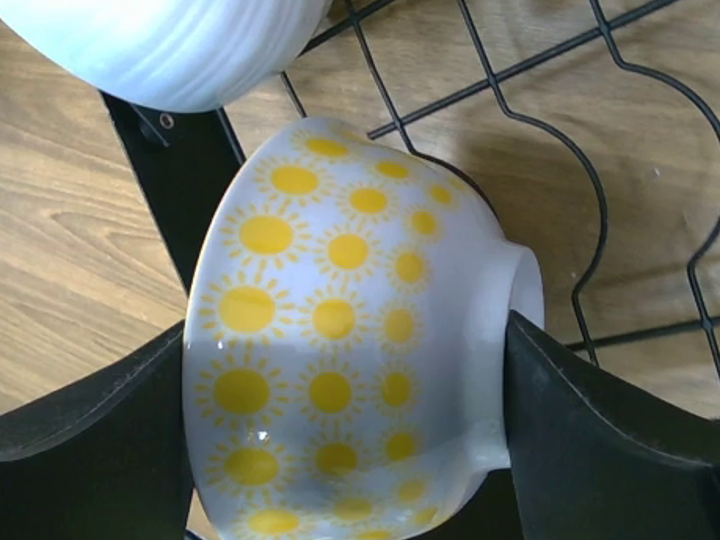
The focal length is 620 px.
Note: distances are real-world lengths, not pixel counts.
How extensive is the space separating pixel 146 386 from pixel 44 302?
1.060 ft

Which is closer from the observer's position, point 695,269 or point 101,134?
point 695,269

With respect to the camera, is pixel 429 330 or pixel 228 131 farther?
pixel 228 131

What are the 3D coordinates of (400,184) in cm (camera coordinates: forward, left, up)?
(13.3, -0.9, 1.9)

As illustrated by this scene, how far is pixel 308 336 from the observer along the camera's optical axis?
114 mm

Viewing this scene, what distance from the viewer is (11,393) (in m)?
0.450

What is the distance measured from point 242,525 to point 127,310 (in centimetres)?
25.7

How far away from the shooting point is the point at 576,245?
0.212 meters

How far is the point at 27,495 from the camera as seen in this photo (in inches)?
2.90

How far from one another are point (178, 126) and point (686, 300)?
18.1 centimetres

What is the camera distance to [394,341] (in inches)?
4.57

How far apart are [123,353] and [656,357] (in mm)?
288

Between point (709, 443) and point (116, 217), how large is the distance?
31.1cm

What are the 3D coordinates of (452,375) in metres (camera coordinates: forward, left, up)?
(0.122, -0.018, -0.021)

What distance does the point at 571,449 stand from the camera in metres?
0.093

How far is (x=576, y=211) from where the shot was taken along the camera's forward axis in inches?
8.20

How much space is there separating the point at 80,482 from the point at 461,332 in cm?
7.2

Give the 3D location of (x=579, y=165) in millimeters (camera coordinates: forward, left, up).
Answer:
(203, -74, 35)

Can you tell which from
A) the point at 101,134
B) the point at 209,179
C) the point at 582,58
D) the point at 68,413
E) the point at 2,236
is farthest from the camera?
the point at 2,236

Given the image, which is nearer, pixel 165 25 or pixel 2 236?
pixel 165 25

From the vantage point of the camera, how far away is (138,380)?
0.106m

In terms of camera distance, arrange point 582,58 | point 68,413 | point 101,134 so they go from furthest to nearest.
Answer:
1. point 101,134
2. point 582,58
3. point 68,413

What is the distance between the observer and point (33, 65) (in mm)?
319
